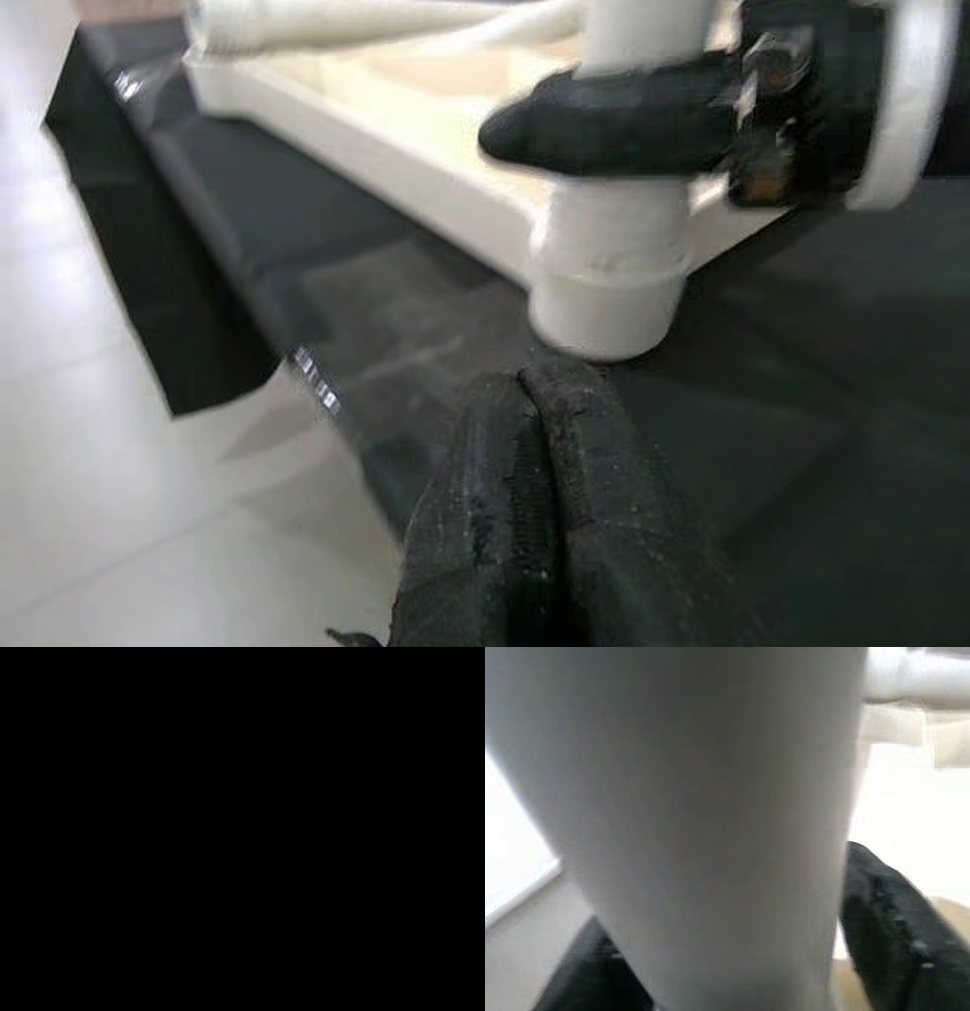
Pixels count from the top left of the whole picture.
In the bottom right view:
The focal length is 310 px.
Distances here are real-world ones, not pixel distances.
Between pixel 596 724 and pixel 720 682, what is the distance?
0.012m

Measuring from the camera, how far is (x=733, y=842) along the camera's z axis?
1.46 inches

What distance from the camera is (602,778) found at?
33 mm

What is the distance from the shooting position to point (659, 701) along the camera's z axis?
0.028 meters

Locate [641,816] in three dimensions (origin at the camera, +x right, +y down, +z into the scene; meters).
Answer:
(-0.010, -0.001, 0.035)

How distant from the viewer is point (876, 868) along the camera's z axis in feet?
0.222

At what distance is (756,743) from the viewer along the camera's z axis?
0.031 meters

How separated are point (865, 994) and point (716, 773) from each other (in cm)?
6.6

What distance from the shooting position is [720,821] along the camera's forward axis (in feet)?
0.115

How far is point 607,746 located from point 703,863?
1.7 cm

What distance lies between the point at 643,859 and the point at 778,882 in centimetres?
2.0

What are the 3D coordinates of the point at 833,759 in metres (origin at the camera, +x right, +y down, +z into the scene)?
(0.014, -0.008, 0.040)

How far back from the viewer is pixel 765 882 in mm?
44

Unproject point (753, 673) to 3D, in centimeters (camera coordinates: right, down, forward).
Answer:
(0.2, -1.4, 2.9)

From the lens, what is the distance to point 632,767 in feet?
0.105

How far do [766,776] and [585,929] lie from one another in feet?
0.160

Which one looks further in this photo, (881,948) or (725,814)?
(881,948)

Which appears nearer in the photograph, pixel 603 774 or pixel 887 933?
pixel 603 774

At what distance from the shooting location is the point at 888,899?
0.203 ft
